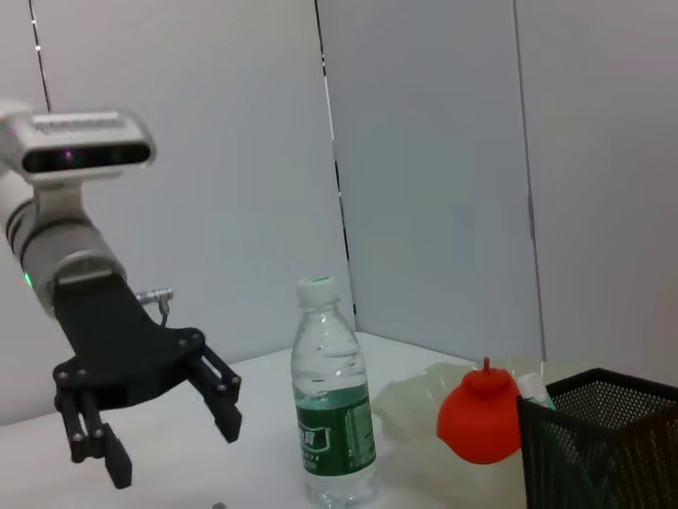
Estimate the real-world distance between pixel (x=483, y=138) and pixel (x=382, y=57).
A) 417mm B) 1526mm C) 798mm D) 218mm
D
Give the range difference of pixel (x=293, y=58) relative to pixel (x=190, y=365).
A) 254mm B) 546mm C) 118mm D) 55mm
B
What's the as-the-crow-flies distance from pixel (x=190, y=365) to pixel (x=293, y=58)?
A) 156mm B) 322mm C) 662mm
C
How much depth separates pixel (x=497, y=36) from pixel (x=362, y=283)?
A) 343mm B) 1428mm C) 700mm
A
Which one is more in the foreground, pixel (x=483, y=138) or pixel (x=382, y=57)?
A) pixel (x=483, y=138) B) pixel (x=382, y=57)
A
